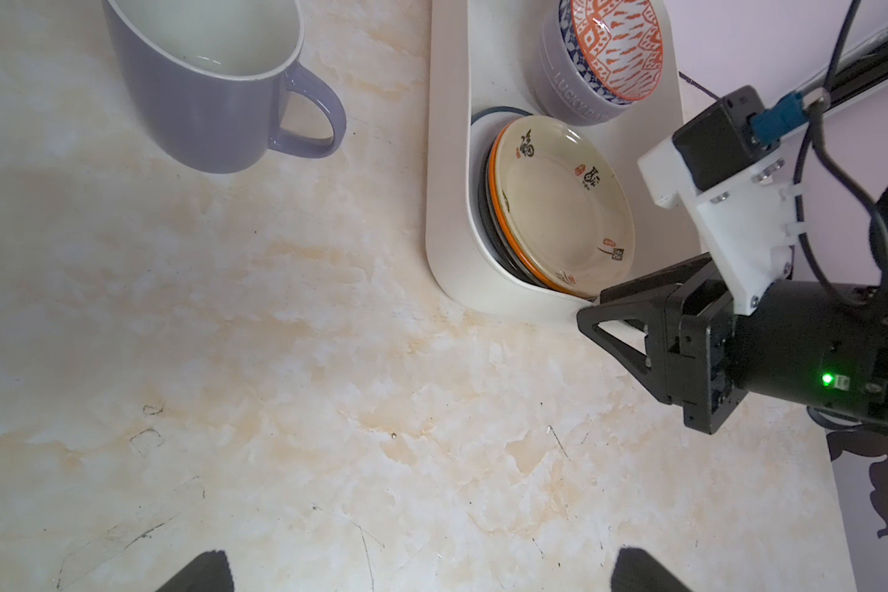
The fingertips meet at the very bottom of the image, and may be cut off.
Question: What left-right shift would put the TCP in line with the lavender bowl at pixel (566, 82) in centimeters? Answer in a sentence.
Answer: To line the gripper up with the lavender bowl at pixel (566, 82), it needs to move 13.8 cm to the right.

Question: how about the cream plate at pixel (563, 201), up or down from the gripper axis in the gripper cam? Answer in a sentence.
Answer: In the camera picture, the jaws need to travel toward the cream plate at pixel (563, 201) by going up.

Question: Need depth of the lavender bowl at pixel (566, 82) from the camera. (in centimeters) Answer in a sentence.
Answer: The lavender bowl at pixel (566, 82) appears at a camera distance of 35.9 cm.

Question: How much left-right adjustment before the fingers are lined up with the cream plate at pixel (563, 201) in centimeters? Answer in a sentence.
Answer: Seen from the wrist camera, the cream plate at pixel (563, 201) is offset from the fingertips by 13.6 cm to the right.

Question: Tell me how much farther the gripper must advance to line up with the cream plate at pixel (563, 201). (in centimeters) Answer in a sentence.
Answer: The axial distance from the jaws to the cream plate at pixel (563, 201) is 31.6 cm.

